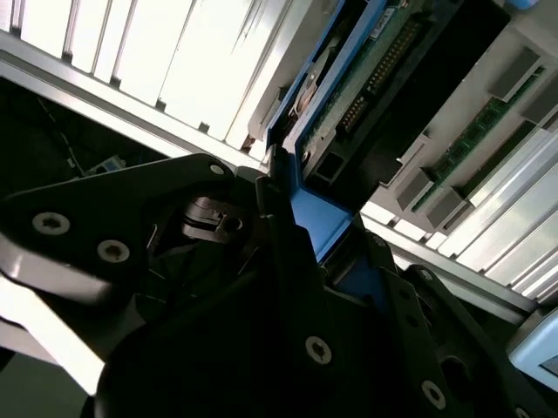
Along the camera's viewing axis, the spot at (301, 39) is 257 mm out.
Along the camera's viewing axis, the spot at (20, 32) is 267 mm out.
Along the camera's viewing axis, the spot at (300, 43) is 258 mm out.
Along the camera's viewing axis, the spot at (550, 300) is 378 mm out.
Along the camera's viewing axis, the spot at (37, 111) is 1145 mm out.
